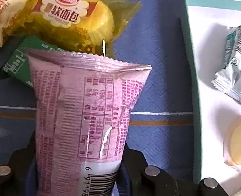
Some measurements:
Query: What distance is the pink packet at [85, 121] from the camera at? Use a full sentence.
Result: Looking through the camera, the pink packet at [85, 121] is about 80 millimetres away.
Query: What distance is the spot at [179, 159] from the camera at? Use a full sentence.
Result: Looking through the camera, the spot at [179, 159] is about 154 millimetres away.
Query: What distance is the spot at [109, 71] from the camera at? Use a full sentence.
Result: Looking through the camera, the spot at [109, 71] is about 84 millimetres away.
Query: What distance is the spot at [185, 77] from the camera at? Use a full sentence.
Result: Looking through the camera, the spot at [185, 77] is about 171 millimetres away.
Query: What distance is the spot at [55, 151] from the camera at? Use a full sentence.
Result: Looking through the camera, the spot at [55, 151] is about 81 millimetres away.
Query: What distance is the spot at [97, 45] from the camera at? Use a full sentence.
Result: Looking through the camera, the spot at [97, 45] is about 152 millimetres away.
